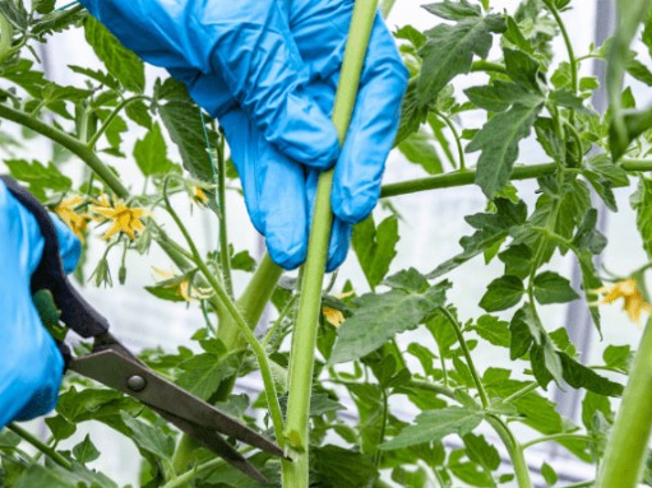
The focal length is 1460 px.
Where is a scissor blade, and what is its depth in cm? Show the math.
Pixel: (165, 396)
Edges: (78, 358), (285, 455)
Apparent size = sqrt((285 - 78)^2 + (455 - 358)^2) = 229 px
Real size: about 8.9 cm
Depth = focal length * real size / apparent size = 1460 * 8.9 / 229 = 56.7 cm
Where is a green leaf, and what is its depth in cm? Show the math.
Pixel: (383, 319)
Edges: (332, 348), (449, 283)
Apparent size = sqrt((449 - 332)^2 + (348 - 283)^2) = 134 px
Real size: about 5.2 cm
Depth = focal length * real size / apparent size = 1460 * 5.2 / 134 = 56.7 cm
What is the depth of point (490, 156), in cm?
56.3
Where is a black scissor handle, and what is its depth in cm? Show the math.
Pixel: (55, 270)
Edges: (13, 179), (88, 337)
Apparent size = sqrt((88 - 13)^2 + (337 - 179)^2) = 175 px
Real size: about 7.1 cm
Depth = focal length * real size / apparent size = 1460 * 7.1 / 175 = 59.2 cm
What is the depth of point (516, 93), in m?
0.565
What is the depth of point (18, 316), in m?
0.558
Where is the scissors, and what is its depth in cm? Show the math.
Pixel: (128, 365)
Edges: (0, 176), (260, 482)
Apparent size = sqrt((260 - 0)^2 + (482 - 176)^2) = 402 px
Real size: about 15.9 cm
Depth = focal length * real size / apparent size = 1460 * 15.9 / 402 = 57.7 cm
